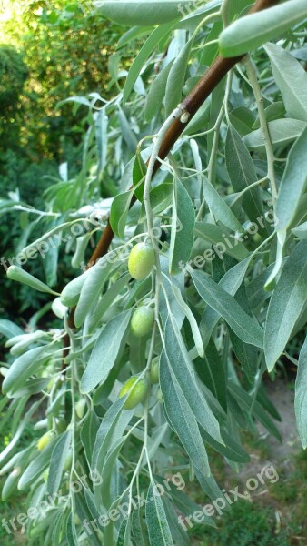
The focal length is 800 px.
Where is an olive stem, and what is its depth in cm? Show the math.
Pixel: (262, 126)
Edge pixels: (248, 56), (275, 200)
Apparent size = sqrt((275 - 248)^2 + (200 - 56)^2) = 147 px
Actual size: about 6.4 cm
Depth = focal length * actual size / apparent size = 800 * 6.4 / 147 = 34.8 cm
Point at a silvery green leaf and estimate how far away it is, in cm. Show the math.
Pixel: (104, 352)
Edge pixels: (84, 393), (128, 309)
Apparent size = sqrt((128 - 84)^2 + (393 - 309)^2) = 95 px
Actual size: about 4.6 cm
Depth = focal length * actual size / apparent size = 800 * 4.6 / 95 = 38.7 cm
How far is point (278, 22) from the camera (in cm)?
26.4
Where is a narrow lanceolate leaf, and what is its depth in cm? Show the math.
Pixel: (188, 379)
Edge pixels: (167, 319), (221, 442)
Apparent size = sqrt((221 - 167)^2 + (442 - 319)^2) = 134 px
Actual size: about 5.9 cm
Depth = focal length * actual size / apparent size = 800 * 5.9 / 134 = 35.2 cm
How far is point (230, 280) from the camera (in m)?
0.37
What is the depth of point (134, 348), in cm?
44.3
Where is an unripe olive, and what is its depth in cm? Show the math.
Pixel: (141, 260)
Edge pixels: (137, 279), (145, 243)
Apparent size = sqrt((145 - 137)^2 + (279 - 243)^2) = 37 px
Actual size: about 1.6 cm
Depth = focal length * actual size / apparent size = 800 * 1.6 / 37 = 34.6 cm
